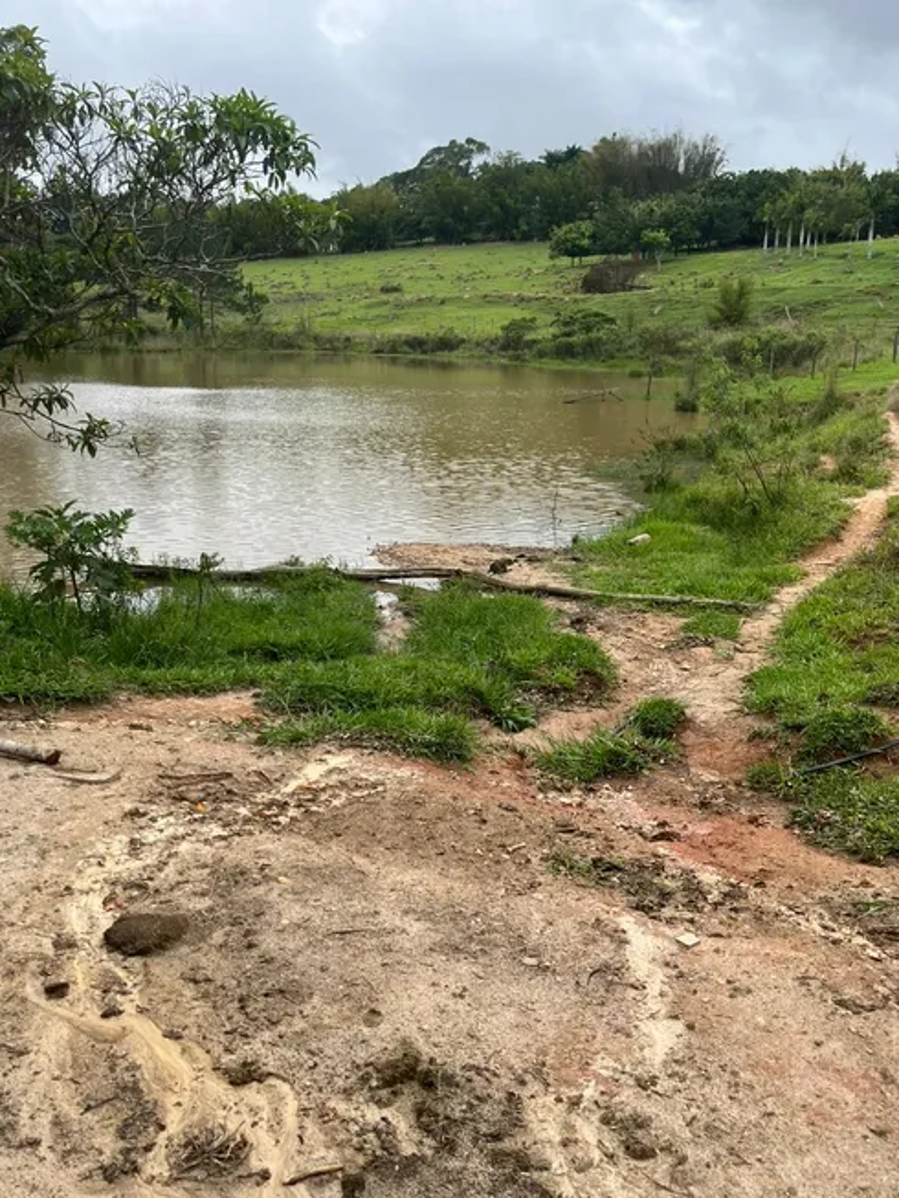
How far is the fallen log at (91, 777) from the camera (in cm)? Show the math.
Edges: (51, 774), (121, 777)
Real size: about 38.0 cm
Size in pixels = sqrt((121 - 51)^2 + (777 - 774)^2) = 70 px
Focal length: about 1040 px
Depth = focal length * real size / size in pixels = 1040 * 38.0 / 70 = 564.6 cm
